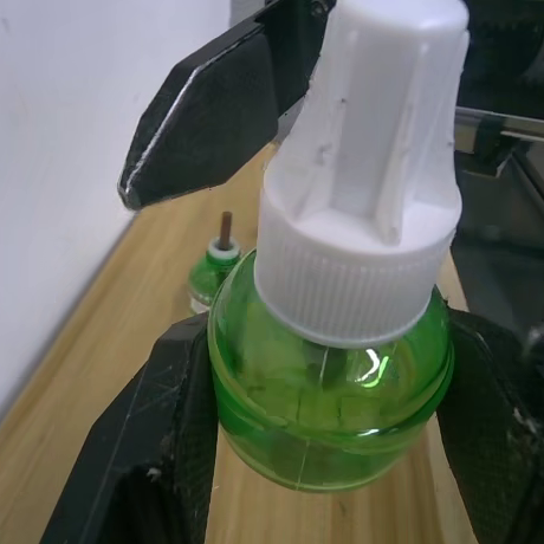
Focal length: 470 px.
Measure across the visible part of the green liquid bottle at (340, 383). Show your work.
Actual size ≈ 3.7 cm
Endpoints: (209, 356), (438, 404)
Apparent size = sqrt((438 - 209)^2 + (404 - 356)^2) = 234 px
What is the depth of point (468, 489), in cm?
7.3
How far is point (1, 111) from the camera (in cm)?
21.1
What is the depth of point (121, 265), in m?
0.36
